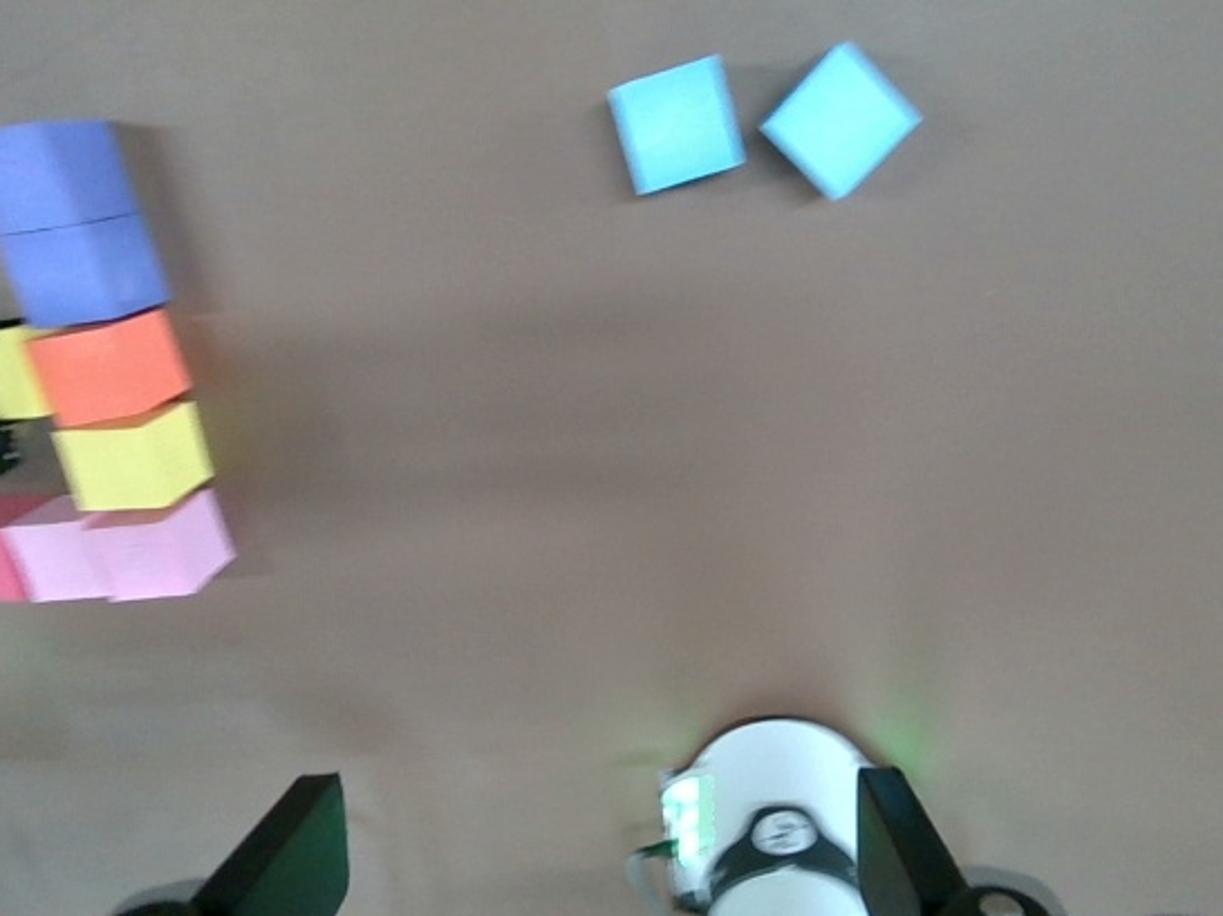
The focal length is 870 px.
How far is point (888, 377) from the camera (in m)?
0.592
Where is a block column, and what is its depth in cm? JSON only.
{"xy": [97, 377], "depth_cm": 56.5}
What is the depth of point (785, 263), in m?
0.567
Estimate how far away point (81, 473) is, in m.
0.594
